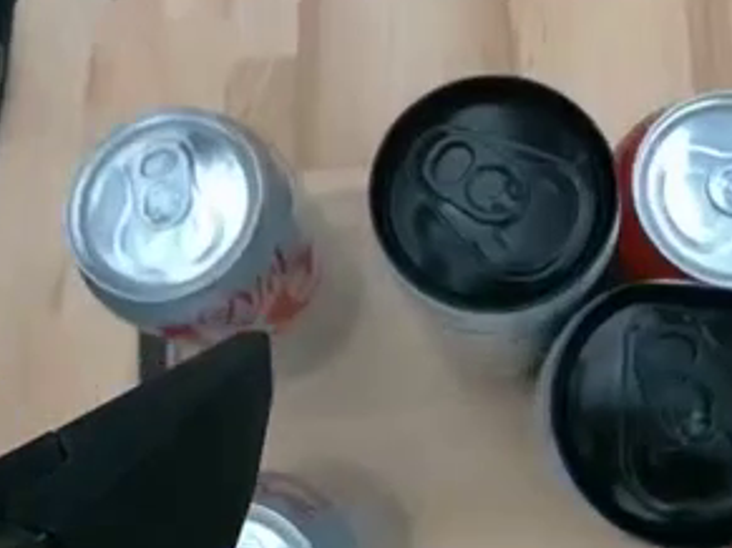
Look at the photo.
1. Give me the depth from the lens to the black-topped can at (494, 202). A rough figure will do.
0.18 meters.
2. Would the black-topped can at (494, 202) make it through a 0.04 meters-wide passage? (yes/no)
No.
